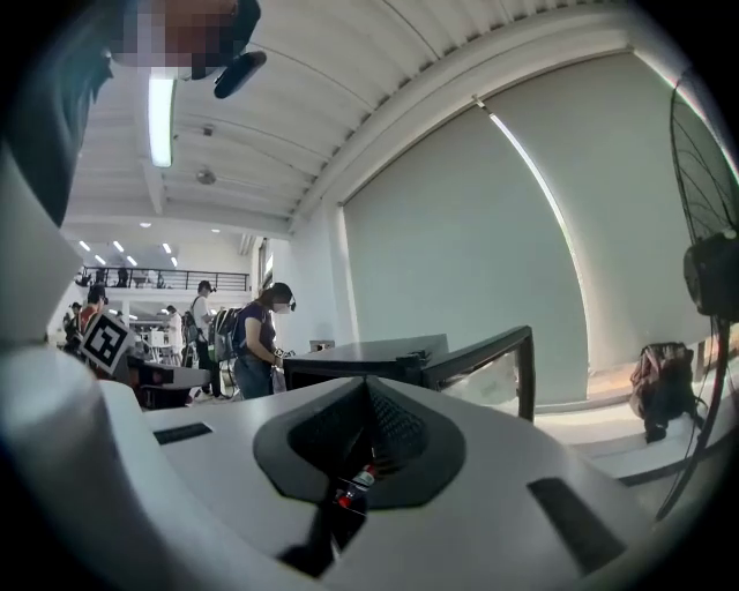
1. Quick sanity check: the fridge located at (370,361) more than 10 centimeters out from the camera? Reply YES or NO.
YES
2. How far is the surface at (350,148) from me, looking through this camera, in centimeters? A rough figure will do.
Roughly 142 centimeters from the viewpoint.
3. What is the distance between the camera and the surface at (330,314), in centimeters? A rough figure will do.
Depth: 174 centimeters.
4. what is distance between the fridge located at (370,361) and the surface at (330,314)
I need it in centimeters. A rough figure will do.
It comes to 149 centimeters.
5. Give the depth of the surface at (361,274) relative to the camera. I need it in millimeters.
It's about 1716 millimeters away.
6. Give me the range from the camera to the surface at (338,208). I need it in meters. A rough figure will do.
Its depth is about 1.97 meters.
